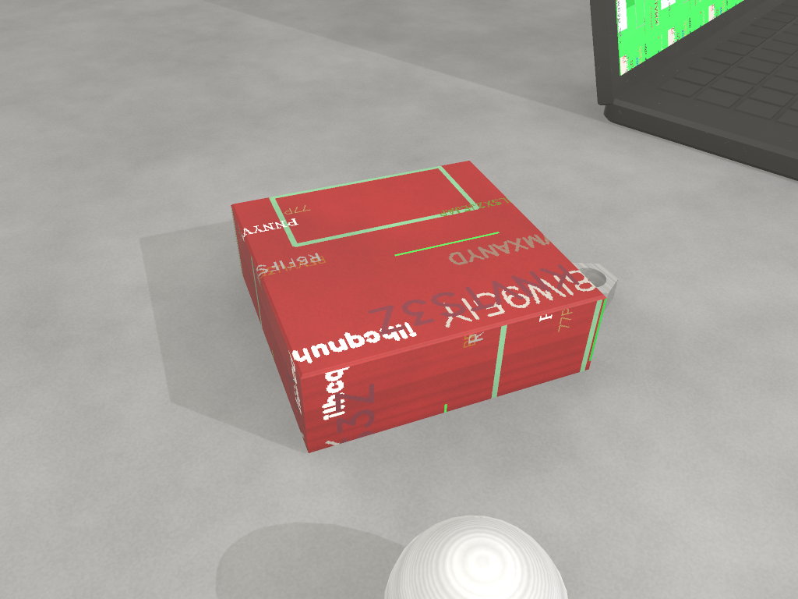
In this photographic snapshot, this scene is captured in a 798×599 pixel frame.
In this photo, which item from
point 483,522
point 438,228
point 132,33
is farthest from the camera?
point 132,33

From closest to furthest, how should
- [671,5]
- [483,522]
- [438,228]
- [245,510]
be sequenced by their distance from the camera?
1. [483,522]
2. [245,510]
3. [438,228]
4. [671,5]

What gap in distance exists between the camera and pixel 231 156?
31.0 centimetres

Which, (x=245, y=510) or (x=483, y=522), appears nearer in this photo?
(x=483, y=522)

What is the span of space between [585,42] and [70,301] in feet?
1.124

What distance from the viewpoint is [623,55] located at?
1.092ft

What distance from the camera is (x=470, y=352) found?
0.595ft

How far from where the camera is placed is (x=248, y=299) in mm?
232

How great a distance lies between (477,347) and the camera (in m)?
0.181

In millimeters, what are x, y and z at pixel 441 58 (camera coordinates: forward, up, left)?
(407, 141, -25)

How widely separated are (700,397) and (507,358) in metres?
0.059

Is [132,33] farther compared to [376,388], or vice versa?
[132,33]

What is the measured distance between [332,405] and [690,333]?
12.0cm

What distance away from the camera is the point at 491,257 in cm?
20.2

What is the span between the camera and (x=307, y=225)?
0.703 feet

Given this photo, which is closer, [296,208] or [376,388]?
[376,388]

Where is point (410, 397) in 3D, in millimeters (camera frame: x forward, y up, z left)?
(183, -26, -3)

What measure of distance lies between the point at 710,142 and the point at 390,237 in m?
0.184

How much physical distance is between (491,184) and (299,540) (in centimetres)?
13.2

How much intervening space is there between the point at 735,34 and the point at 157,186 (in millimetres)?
341

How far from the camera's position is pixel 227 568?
0.157 metres

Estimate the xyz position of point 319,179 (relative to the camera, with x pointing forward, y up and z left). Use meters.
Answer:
(0.295, 0.051, 0.034)

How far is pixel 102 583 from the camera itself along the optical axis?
15.3 centimetres
